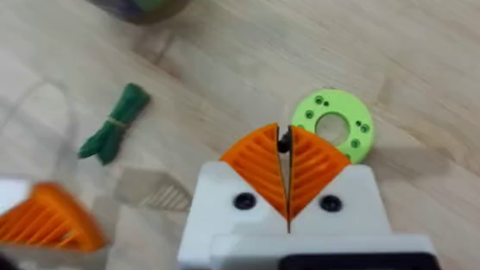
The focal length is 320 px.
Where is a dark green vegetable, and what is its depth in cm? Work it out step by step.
Location: (116, 123)
Edge pixels: (95, 155), (143, 90)
Span in the image = √((143 - 95)² + (155 - 90)²) = 81 px
True span ≈ 9.0 cm
Distance from the camera = focal length · true span / span in the image = 320 · 9.0 / 81 = 35.6 cm
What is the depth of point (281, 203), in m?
0.14
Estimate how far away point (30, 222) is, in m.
0.20
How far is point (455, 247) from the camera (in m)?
0.34
